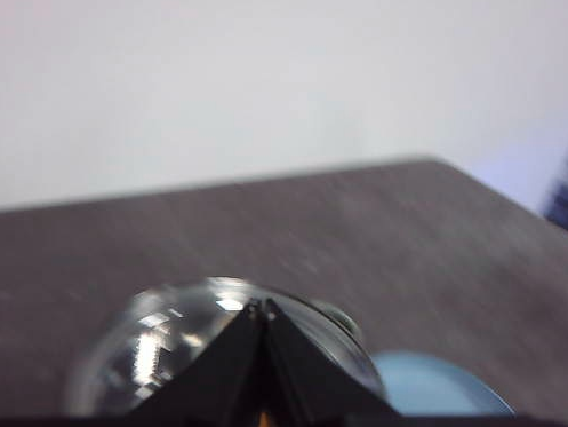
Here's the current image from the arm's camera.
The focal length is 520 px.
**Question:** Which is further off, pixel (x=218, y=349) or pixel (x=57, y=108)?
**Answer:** Pixel (x=57, y=108).

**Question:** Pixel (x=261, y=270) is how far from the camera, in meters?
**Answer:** 0.743m.

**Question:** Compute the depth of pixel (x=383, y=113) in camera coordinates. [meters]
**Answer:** 1.109m.

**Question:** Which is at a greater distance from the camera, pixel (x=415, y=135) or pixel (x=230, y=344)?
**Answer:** Pixel (x=415, y=135).

